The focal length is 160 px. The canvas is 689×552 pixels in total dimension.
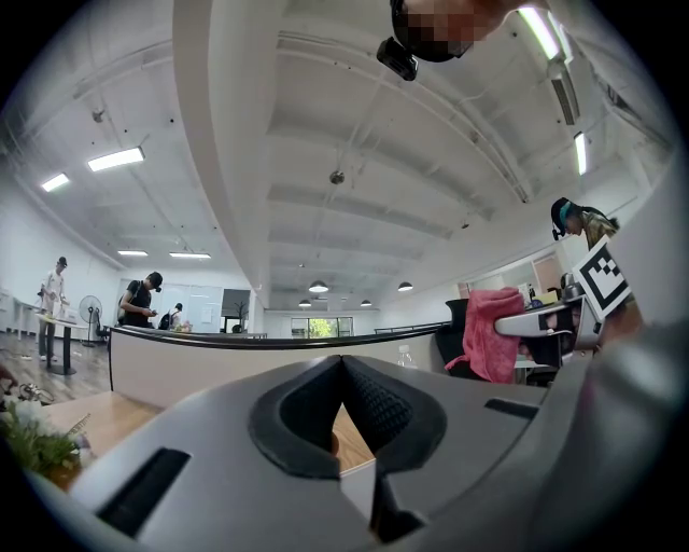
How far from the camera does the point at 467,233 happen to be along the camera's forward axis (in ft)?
13.59

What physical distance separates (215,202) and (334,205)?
2536 mm

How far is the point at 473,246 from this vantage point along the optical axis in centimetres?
400.6

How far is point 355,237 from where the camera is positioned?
4.45 meters

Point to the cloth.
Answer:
(490, 332)

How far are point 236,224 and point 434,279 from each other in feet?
18.01

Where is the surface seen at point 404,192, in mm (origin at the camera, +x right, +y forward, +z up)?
(1343, 3106, 1827)

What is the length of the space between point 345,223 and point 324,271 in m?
2.18

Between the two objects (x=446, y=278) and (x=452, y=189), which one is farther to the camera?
(x=446, y=278)

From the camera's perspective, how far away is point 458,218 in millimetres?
3798

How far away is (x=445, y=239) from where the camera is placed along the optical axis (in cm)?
454.1

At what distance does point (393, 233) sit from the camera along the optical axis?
14.320ft

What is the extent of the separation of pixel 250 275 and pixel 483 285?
686.7cm

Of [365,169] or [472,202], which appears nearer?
[365,169]

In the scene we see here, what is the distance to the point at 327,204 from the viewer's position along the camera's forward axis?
328.4cm

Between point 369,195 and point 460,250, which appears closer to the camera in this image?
point 369,195

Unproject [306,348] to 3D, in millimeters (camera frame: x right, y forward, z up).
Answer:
(-124, 549, -253)

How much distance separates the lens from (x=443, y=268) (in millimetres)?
4785
